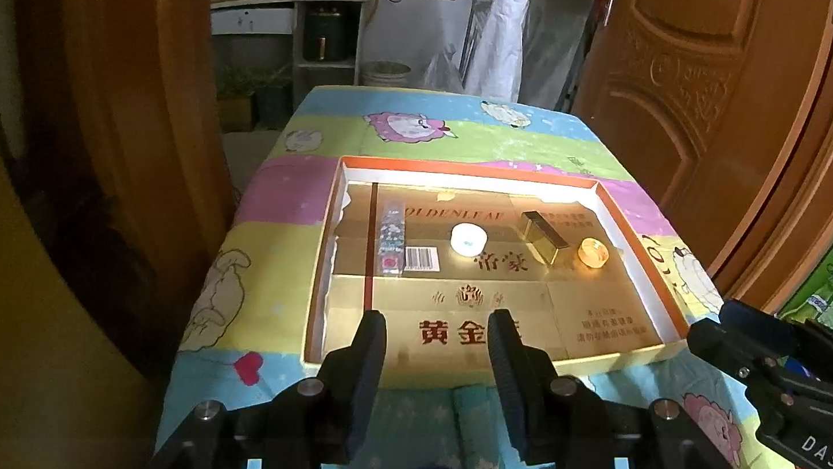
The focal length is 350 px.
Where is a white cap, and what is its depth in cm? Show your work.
Location: (468, 238)
Edge pixels: (450, 236), (485, 243)
Apparent size = sqrt((485 - 450)**2 + (243 - 236)**2) = 36 px
Actual size ~ 3.1 cm
Distance = focal length * actual size / apparent size = 350 * 3.1 / 36 = 30.1 cm
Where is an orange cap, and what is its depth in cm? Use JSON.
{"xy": [594, 252], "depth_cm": 31.9}
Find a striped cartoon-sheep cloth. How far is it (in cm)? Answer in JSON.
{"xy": [398, 129], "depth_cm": 48.2}
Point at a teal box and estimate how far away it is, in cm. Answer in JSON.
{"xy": [477, 435], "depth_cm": 18.5}
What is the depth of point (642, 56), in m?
0.781
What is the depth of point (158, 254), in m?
0.188
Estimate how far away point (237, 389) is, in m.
0.179
